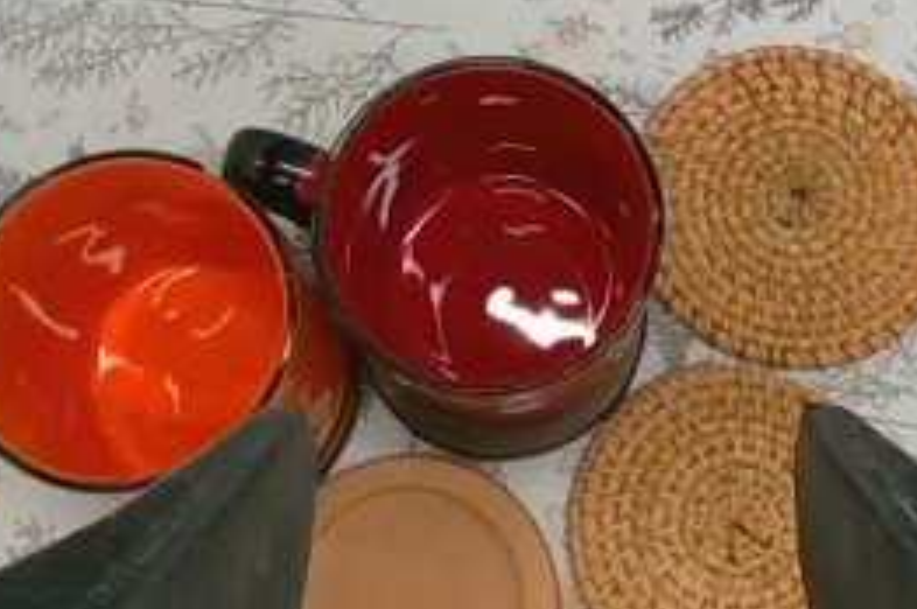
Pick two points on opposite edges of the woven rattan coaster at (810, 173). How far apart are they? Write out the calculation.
Actual size ≈ 10.5 cm
Opposite edges: (805, 50), (805, 365)
Apparent size = 365 - 50 = 315 px
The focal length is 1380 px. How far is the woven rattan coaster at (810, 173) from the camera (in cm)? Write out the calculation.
Distance from the camera = focal length · actual size / apparent size = 1380 · 10.5 / 315 = 46.0 cm
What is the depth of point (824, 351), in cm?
42.6
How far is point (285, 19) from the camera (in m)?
0.465
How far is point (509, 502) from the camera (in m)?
0.413
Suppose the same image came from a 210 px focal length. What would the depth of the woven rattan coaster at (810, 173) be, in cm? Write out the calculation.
Distance from the camera = focal length · actual size / apparent size = 210 · 10.5 / 315 = 7.0 cm
